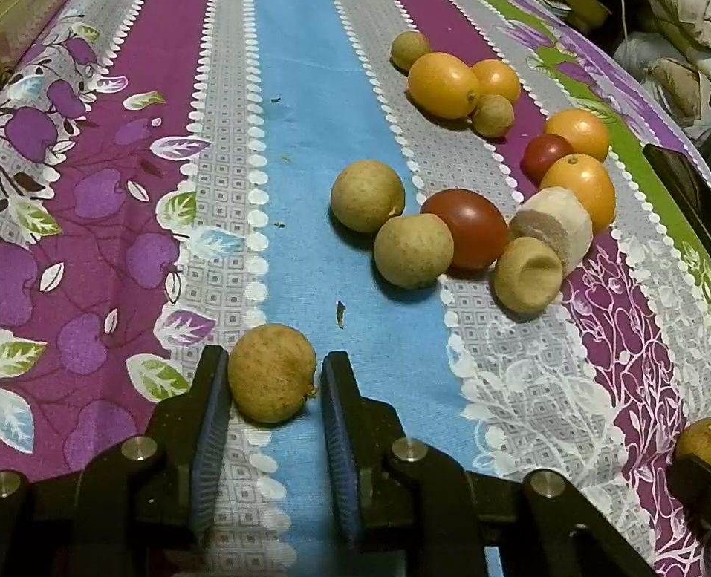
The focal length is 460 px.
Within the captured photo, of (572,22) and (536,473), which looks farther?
(572,22)

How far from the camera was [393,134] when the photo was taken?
7.84 inches

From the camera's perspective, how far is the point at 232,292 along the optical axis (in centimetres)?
12.8

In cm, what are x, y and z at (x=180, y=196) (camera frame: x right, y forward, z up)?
(-5.7, 13.9, 3.0)

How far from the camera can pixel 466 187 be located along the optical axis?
0.632ft

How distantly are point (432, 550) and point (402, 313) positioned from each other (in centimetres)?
9.0

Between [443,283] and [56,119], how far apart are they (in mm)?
155

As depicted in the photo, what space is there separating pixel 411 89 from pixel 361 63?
37 millimetres

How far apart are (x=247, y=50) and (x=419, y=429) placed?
0.200m

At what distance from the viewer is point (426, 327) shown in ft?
0.476

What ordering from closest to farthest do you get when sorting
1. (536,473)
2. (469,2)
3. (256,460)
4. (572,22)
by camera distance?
(536,473), (256,460), (469,2), (572,22)

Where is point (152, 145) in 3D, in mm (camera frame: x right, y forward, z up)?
(-73, 149, 52)

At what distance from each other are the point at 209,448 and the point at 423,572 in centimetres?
5.0

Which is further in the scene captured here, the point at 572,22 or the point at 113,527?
the point at 572,22

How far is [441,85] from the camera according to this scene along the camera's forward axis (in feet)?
0.691

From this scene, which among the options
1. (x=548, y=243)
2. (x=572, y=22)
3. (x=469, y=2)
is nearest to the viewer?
(x=548, y=243)

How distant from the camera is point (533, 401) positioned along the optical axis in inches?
5.47

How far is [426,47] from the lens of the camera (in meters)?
0.242

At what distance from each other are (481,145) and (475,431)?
0.148 m

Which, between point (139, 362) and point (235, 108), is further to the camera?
point (235, 108)

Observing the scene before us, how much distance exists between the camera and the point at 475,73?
0.762 feet

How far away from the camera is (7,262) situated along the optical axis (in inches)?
3.94

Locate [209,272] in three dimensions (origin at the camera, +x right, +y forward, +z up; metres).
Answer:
(-0.042, 0.129, 0.005)
